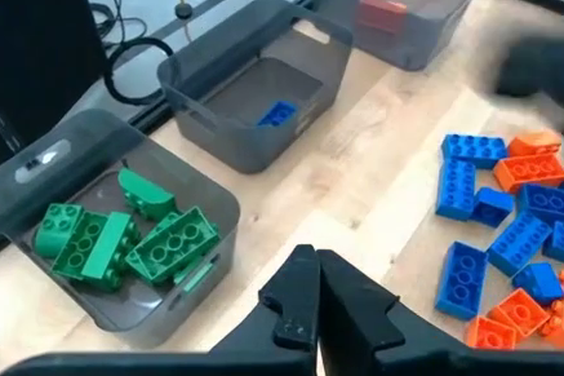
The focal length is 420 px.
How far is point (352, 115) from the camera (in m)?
0.510
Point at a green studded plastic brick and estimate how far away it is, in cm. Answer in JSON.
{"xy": [61, 217], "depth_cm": 39.5}
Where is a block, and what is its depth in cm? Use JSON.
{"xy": [520, 240], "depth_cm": 39.4}
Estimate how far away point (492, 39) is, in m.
0.609
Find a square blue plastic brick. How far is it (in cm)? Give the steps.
Location: (460, 284)
Edge pixels: (441, 276), (481, 285)
Apparent size = √((481 - 441)² + (285 - 276)²) = 41 px
Physical size ≈ 3.6 cm
Distance from the camera = focal length × physical size / apparent size = 420 × 3.6 / 41 = 36.9 cm
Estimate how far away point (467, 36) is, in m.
0.610
